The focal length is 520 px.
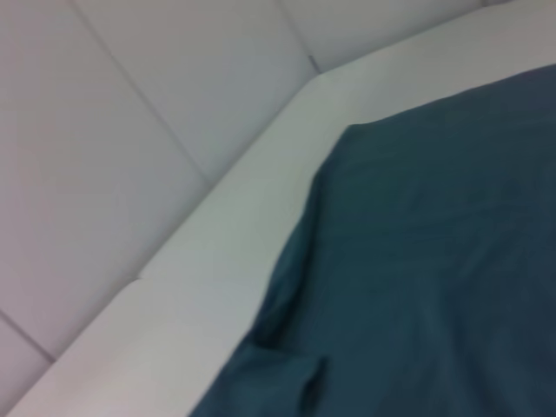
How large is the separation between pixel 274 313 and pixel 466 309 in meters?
0.175

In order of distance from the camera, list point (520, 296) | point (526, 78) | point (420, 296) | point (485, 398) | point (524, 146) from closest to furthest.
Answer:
point (485, 398)
point (520, 296)
point (420, 296)
point (524, 146)
point (526, 78)

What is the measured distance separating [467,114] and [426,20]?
0.395m

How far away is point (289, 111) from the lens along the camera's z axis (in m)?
1.037

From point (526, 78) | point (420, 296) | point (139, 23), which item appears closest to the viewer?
point (420, 296)

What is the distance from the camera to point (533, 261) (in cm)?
37.9

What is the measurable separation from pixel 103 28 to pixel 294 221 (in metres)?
0.450

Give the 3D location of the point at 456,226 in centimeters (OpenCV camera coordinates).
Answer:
(15.1, 1.4, 46.0)

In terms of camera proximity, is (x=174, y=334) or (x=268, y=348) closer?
(x=268, y=348)

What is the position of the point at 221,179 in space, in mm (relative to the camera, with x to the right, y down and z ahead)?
(-113, -57, 958)

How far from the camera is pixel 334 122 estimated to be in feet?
2.785

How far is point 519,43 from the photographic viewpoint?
26.75 inches

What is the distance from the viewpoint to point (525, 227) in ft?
1.348

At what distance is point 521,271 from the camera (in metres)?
0.379

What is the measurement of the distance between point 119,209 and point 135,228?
41 mm

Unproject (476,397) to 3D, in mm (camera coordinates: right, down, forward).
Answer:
(116, 112, 319)

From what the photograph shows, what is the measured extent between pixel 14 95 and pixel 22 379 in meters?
0.393

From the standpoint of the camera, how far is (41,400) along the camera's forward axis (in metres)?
0.676

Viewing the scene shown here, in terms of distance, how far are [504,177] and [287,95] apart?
679 mm

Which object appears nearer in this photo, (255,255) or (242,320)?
(242,320)

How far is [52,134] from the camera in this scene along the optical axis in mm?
770

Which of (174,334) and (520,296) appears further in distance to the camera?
(174,334)

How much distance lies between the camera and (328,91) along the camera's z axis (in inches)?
39.01
